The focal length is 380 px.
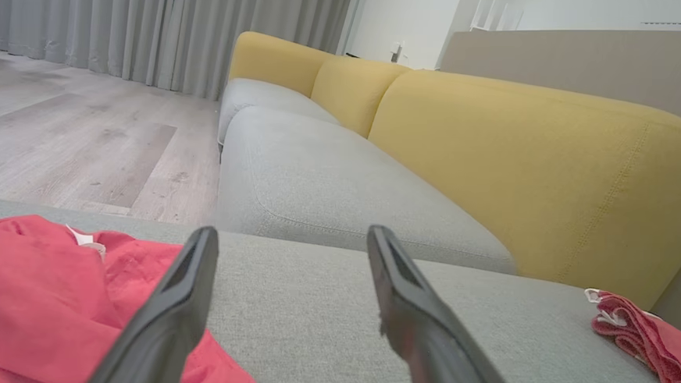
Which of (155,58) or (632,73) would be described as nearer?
(632,73)

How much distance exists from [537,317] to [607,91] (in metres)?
0.931

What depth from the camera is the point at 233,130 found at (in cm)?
127.0

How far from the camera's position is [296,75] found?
2715 mm

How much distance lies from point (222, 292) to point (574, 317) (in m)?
0.437

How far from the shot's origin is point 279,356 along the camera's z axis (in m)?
0.253

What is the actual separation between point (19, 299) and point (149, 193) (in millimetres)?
1210

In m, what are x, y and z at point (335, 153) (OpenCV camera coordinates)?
(-0.016, -0.099, 1.008)

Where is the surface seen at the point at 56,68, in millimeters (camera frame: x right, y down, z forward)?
(-2210, -977, 2724)

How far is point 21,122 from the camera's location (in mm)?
1484

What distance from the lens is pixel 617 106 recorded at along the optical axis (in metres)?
0.806

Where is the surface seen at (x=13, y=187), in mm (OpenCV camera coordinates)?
(-961, -15, 996)

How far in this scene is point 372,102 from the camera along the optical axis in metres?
1.759

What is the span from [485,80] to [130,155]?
1.370 metres

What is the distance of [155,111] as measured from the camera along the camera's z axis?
7.768 ft

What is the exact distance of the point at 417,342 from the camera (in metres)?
0.076

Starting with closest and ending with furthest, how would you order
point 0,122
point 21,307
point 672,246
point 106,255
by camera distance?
point 21,307 < point 106,255 < point 672,246 < point 0,122

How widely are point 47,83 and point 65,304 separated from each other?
9.088ft

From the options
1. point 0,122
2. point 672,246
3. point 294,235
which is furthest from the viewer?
point 0,122

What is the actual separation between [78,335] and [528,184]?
0.896 metres

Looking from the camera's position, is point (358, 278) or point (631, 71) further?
point (631, 71)

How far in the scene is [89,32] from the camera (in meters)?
2.936
